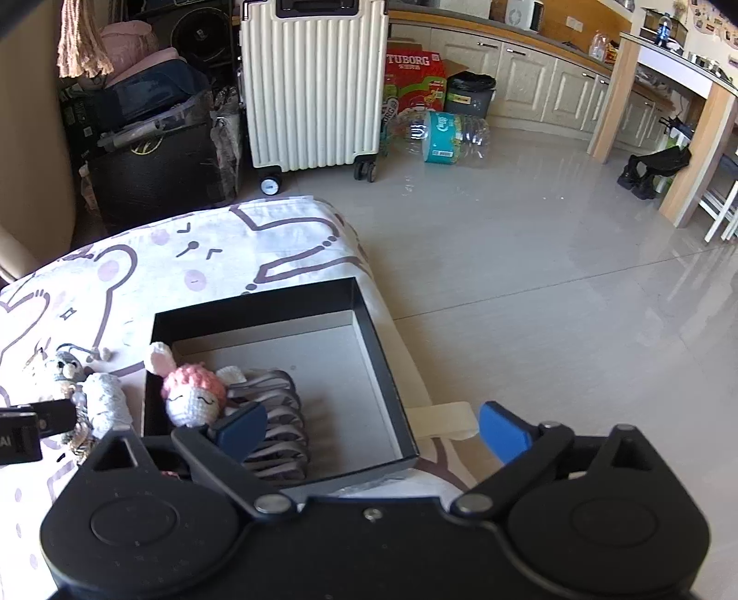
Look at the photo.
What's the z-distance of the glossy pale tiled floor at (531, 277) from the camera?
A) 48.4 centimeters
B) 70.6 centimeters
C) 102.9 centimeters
B

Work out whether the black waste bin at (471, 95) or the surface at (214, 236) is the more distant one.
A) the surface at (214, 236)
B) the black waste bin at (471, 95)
B

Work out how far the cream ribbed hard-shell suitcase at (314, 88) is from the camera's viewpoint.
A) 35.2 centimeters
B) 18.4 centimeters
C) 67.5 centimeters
C

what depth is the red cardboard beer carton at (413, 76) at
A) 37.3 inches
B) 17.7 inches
A

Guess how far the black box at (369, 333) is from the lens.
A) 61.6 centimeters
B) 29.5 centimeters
B

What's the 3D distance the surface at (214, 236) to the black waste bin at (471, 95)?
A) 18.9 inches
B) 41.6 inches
B

